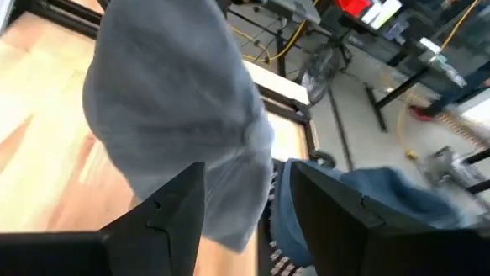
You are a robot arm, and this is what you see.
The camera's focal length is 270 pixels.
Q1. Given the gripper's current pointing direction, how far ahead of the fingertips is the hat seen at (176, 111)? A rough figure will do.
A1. Along the gripper's pointing direction, the hat seen at (176, 111) lies ahead of the fingertips by 3 centimetres.

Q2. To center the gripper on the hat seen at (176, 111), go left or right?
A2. The side of the gripper that the hat seen at (176, 111) is on is the left.

